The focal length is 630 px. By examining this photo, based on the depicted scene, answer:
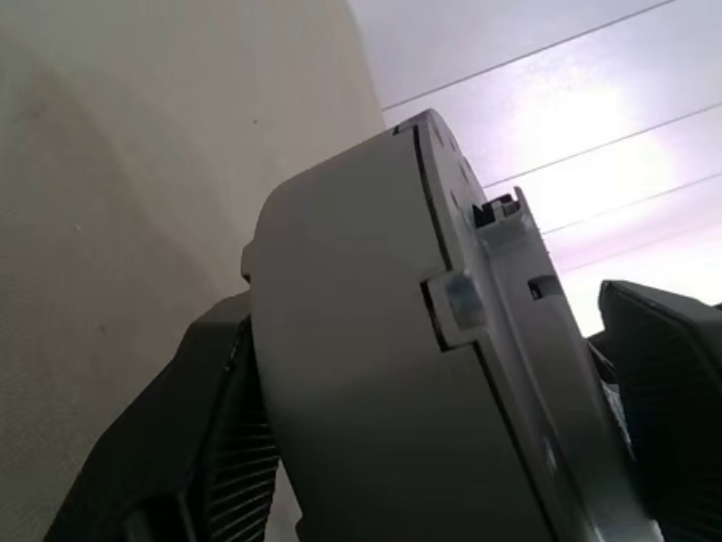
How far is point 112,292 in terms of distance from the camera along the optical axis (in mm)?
122

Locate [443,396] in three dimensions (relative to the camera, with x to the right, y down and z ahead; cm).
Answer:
(0.9, 1.4, 7.0)

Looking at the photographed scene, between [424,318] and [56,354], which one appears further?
[56,354]

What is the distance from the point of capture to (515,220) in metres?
0.09

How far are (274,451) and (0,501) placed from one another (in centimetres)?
3.6

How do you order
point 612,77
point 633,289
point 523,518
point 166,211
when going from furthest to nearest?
point 612,77, point 166,211, point 633,289, point 523,518

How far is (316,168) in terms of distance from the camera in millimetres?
97

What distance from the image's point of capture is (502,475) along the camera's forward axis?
6.8cm

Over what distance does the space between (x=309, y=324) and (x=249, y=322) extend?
1.3cm

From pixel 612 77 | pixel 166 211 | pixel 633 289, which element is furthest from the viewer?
pixel 612 77

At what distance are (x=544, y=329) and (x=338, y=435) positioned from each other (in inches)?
1.22

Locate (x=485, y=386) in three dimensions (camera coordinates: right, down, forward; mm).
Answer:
(14, 13, 69)

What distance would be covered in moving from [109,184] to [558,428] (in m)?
0.10

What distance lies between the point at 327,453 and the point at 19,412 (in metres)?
0.05

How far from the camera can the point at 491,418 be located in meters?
0.07

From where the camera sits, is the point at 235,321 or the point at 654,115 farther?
the point at 654,115

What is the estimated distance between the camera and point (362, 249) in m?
0.08

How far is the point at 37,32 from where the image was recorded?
125mm

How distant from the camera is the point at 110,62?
149 mm

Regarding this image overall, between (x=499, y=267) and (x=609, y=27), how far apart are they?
0.70m

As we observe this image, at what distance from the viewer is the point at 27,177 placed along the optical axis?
0.11 m

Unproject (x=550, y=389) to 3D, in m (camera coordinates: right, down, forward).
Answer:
(0.025, 0.015, 0.081)

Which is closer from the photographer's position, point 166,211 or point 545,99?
point 166,211
